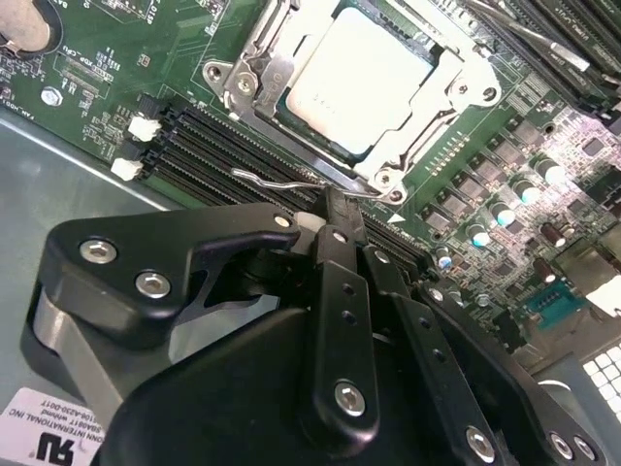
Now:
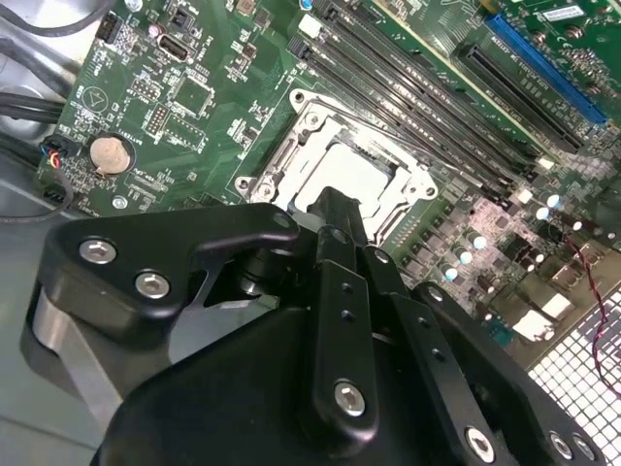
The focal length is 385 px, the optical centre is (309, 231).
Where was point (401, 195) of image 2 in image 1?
[444, 98]
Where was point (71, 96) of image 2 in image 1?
out of view
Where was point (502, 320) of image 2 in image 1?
[567, 283]
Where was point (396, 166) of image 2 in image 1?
[441, 50]
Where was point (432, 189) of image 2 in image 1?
[492, 91]
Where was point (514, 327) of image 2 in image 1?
[587, 295]
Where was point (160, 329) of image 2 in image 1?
on the gripper
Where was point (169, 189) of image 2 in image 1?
[115, 79]
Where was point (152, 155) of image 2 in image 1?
[85, 26]
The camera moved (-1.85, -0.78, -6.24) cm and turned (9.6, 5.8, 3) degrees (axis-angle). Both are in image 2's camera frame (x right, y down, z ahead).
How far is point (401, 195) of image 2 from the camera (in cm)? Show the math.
Same point in image 1: (444, 98)
Lens distortion: small
Corrected for the turn = (444, 98) rotated by (-9.6, -5.8, -3) degrees = (392, 164)
Disparity in y = 164 − 195 = -31 px
Pixels from centre = 164 − 231 = -67 px
Depth = (focal length × move down − pixels from centre × move ahead) / disparity = (385 × (-0.78) − (-67) × (-6.24)) / (-31) = (-300.3 − 418.08) / (-31) = -718.38 / (-31) = 23.2 cm
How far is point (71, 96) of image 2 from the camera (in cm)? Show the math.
Same point in image 1: out of view, so can't triangulate
Depth by eye ≈ 19.3 cm
